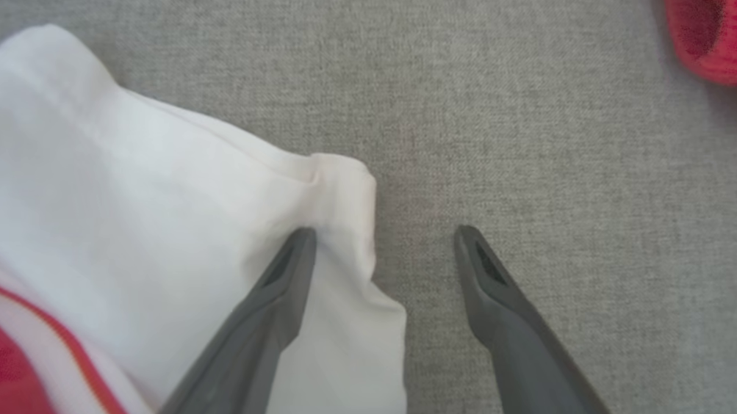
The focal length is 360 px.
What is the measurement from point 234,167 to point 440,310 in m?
0.071

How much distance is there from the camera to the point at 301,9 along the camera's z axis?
11.8 cm

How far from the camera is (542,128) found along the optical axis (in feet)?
0.354

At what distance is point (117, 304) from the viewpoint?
3.88 inches

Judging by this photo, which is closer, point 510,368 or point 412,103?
point 510,368

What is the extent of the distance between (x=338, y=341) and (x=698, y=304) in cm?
11.0

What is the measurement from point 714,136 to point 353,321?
0.129 m

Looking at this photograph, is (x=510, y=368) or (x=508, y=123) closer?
(x=510, y=368)

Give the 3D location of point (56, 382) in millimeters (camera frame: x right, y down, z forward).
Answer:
(-74, 42, 86)

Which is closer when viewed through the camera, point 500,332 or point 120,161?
point 500,332

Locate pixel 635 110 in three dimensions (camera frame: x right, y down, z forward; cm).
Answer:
(8.5, -3.1, 10.8)

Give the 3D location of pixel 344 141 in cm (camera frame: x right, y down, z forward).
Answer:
(-0.7, -1.9, 10.9)

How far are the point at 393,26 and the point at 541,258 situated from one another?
0.085m

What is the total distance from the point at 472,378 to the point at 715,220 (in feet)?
0.300

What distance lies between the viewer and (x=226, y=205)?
10.3cm

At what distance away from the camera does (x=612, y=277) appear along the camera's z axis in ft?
0.328

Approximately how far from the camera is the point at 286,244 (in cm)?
9.9

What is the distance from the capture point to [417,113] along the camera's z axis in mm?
110

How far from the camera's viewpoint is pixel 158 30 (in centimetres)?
11.8

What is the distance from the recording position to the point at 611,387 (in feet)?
0.314

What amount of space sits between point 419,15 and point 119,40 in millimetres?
93
